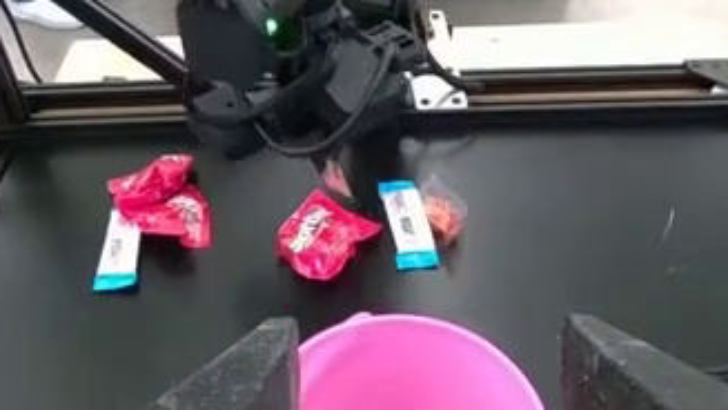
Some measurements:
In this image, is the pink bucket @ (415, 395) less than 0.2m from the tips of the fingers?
no
